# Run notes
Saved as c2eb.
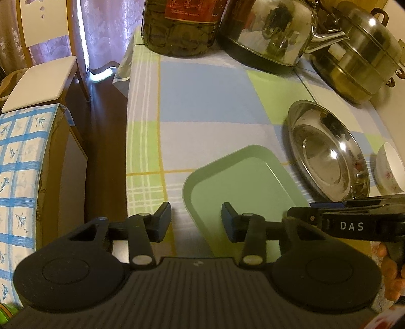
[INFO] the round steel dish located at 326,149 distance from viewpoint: 28.4 cm
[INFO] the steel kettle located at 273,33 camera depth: 29.4 cm
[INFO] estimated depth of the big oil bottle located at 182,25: 26.1 cm
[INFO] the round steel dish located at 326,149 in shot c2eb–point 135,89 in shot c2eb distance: 33.9 cm
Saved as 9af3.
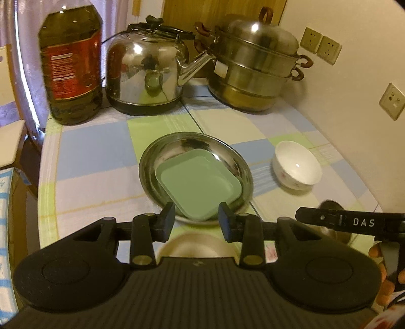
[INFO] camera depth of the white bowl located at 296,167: 40.5 cm
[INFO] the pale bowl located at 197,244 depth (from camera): 28.0 cm
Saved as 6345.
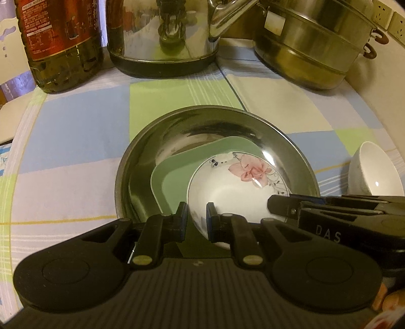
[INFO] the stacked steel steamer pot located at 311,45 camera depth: 25.8 cm
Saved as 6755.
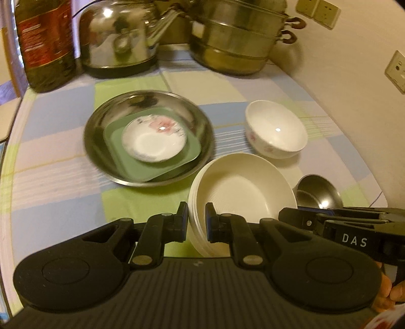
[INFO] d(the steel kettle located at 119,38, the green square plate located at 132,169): 31.2 cm
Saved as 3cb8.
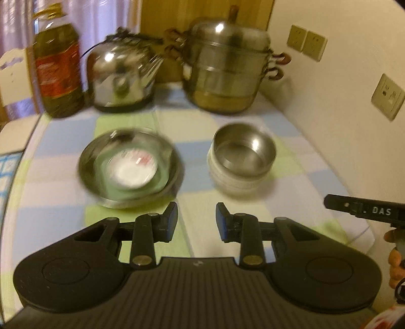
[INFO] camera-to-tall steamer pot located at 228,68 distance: 46.0 cm
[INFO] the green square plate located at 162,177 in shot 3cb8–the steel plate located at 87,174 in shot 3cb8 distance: 15.4 cm
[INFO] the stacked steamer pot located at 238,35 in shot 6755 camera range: 38.6 cm
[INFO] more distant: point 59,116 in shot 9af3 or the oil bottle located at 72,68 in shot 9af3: point 59,116 in shot 9af3
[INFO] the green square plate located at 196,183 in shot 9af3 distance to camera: 35.7 cm
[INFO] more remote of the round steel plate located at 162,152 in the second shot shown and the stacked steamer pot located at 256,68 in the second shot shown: the stacked steamer pot
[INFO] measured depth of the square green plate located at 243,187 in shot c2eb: 21.5 cm
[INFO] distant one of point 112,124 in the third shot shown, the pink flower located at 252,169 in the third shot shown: point 112,124 in the third shot shown
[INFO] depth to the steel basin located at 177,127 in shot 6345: 20.9 cm
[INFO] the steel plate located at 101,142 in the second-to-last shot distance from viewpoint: 27.4 cm
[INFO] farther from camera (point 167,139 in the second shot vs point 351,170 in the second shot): point 351,170 in the second shot
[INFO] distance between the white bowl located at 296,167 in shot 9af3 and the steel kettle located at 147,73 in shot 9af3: 41.5 cm
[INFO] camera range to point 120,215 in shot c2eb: 88.6 cm
